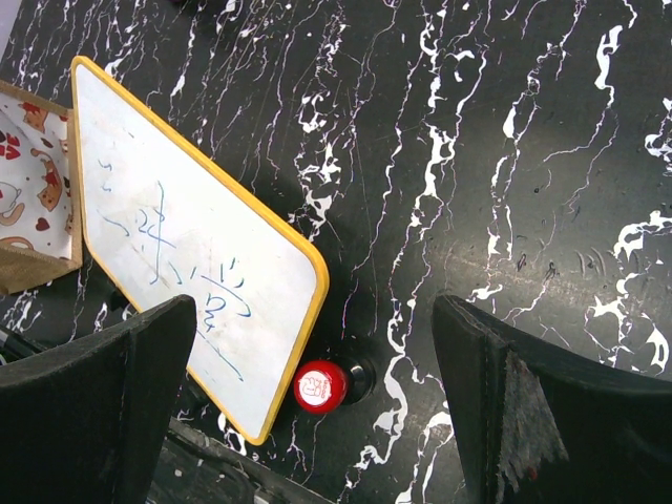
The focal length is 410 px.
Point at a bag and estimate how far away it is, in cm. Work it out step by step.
Position in the image: (40, 223)
Edge pixels: (40, 99), (40, 284)
Apparent size = 284 − 99 = 185 px
Real size ≈ 21.6 cm
Depth = focal length × real size / apparent size = 410 × 21.6 / 185 = 47.9 cm
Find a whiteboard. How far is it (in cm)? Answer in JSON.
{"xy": [173, 228], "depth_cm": 31.4}
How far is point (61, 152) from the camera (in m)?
0.50
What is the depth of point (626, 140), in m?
0.30
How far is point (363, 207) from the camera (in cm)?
36.9
